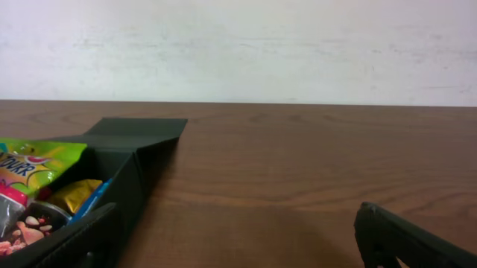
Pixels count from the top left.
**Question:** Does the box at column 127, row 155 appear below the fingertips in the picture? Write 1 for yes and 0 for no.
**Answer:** 0

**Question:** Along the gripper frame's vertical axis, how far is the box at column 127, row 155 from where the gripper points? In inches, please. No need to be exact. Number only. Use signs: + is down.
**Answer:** 3

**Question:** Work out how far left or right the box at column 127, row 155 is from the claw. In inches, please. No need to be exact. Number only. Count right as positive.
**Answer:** -5

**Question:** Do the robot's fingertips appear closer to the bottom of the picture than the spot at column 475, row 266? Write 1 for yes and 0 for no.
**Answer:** 0

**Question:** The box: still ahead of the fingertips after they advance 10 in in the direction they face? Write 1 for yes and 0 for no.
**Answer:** 0

